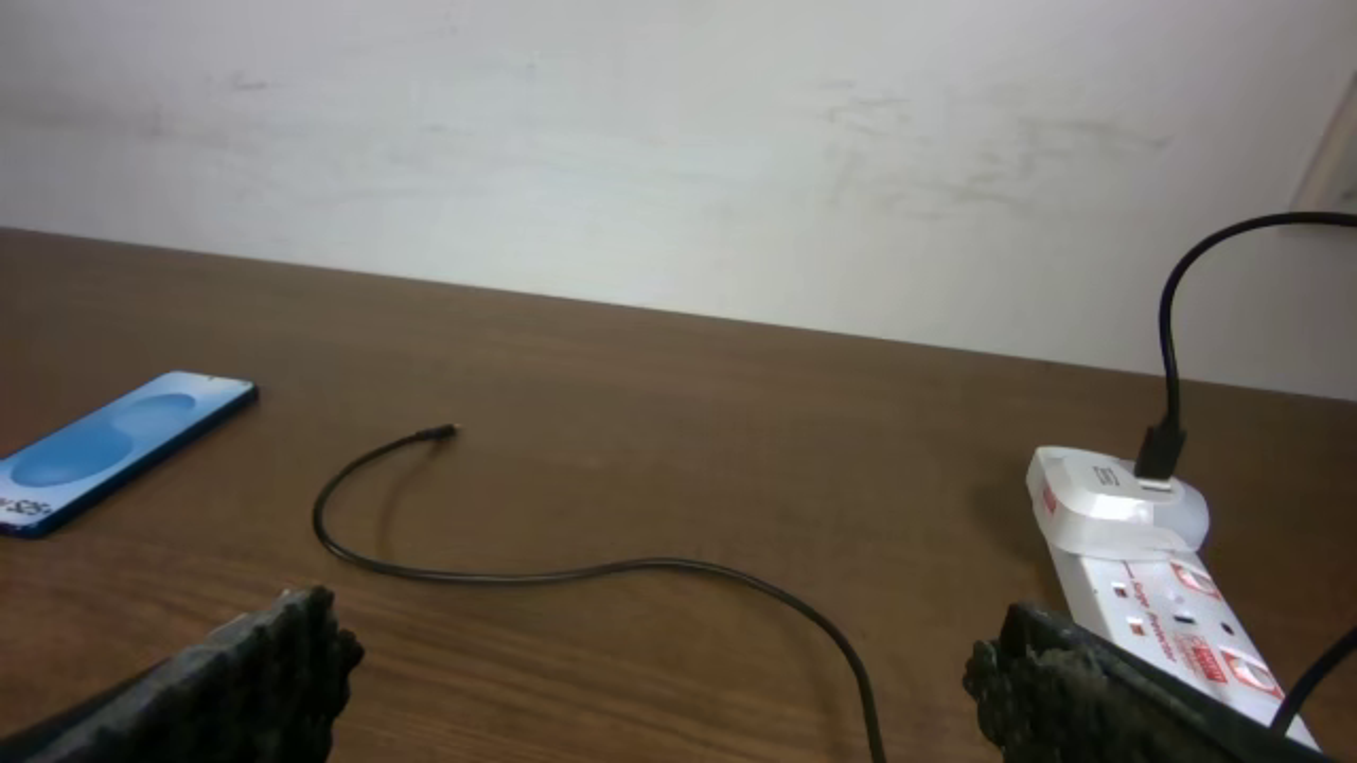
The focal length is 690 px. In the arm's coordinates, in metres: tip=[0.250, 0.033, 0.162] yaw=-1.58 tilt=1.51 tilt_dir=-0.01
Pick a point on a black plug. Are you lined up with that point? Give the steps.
Black plug: pixel (1160, 450)
Where the gripper would land if lowered straight down: below the picture
Gap right in the picture ≈ 0.238 m
Gap up in the picture ≈ 0.211 m
Picture right, in the arm's axes = (cos(yaw), sin(yaw)) = (cos(-1.58), sin(-1.58)) = (-0.009, -1.000)
Picture up, in the arm's axes = (-sin(yaw), cos(yaw)) = (1.000, -0.009)
Move = gap right × picture right + gap up × picture up = 0.238 × (-0.009, -1.000) + 0.211 × (1.000, -0.009) = (0.209, -0.240) m
Goal = tip + move = (0.250, 0.033) + (0.209, -0.240) = (0.459, -0.207) m
Distance to move = √(0.209² + (-0.240)²) = 0.318 m
Lined up (within 0.02 m)? 0.318 ≥ 0.02, so no
